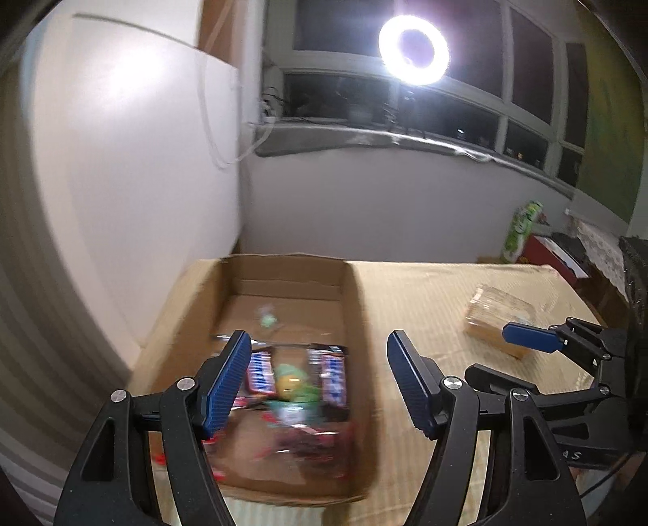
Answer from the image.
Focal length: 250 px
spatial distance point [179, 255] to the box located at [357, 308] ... 30.5 cm
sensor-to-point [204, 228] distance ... 48.0 cm
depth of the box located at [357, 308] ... 25.2 cm
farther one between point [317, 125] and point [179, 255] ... Point [317, 125]
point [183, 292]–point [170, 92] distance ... 31.1 cm
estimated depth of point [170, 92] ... 25.3 cm
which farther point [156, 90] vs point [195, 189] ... Point [195, 189]
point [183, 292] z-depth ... 33.6 cm
